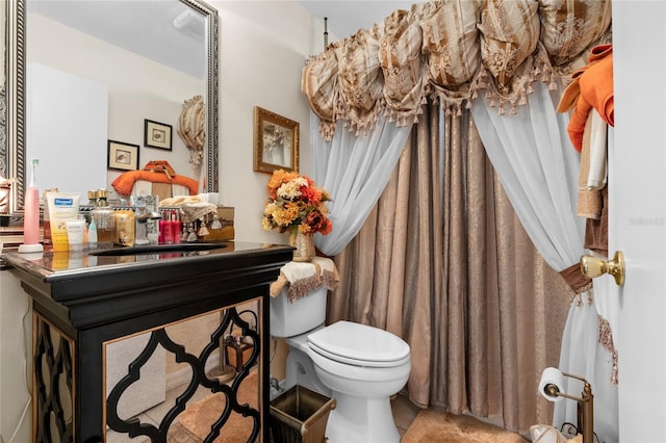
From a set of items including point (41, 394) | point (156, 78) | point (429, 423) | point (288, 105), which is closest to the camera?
point (41, 394)

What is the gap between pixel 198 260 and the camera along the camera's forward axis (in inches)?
35.0

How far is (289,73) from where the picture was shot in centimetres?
208

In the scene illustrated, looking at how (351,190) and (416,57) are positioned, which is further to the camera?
(351,190)

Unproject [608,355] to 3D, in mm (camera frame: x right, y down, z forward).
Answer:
(1061, 515, 1233)

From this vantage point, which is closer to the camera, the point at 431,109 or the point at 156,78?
the point at 156,78

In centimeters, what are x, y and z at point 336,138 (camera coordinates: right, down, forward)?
(2, -55, 211)

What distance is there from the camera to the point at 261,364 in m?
1.16

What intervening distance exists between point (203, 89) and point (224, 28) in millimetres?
383

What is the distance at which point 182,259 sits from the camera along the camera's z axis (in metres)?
0.86

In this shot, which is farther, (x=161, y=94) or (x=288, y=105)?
(x=288, y=105)

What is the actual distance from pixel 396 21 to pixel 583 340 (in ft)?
5.80

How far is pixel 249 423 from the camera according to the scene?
1133 mm

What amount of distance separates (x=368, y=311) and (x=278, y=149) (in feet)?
3.83

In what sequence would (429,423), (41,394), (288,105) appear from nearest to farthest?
(41,394), (429,423), (288,105)

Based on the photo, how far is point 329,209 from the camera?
2.10 metres

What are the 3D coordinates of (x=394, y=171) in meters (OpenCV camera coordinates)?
(0.38, -0.31, 1.94)

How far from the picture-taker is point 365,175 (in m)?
1.96

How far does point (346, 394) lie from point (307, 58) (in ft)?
6.86

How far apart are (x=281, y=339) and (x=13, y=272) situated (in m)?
1.27

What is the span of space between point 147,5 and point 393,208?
1552mm

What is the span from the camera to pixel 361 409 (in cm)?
154

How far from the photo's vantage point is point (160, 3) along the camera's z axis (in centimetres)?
144
